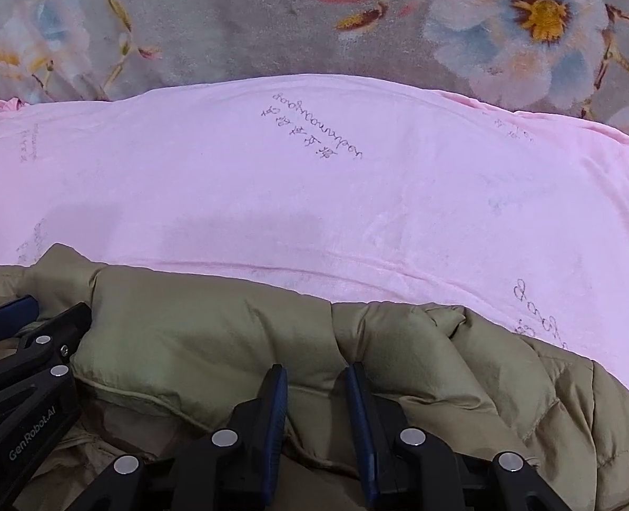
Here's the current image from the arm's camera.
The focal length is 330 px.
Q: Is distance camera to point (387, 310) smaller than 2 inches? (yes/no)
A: No.
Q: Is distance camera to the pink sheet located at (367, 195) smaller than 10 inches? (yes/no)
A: Yes.
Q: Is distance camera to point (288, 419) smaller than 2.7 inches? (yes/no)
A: No.
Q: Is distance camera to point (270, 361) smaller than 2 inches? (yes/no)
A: No.
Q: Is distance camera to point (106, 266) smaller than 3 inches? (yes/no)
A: No.
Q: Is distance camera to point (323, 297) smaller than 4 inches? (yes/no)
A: No.
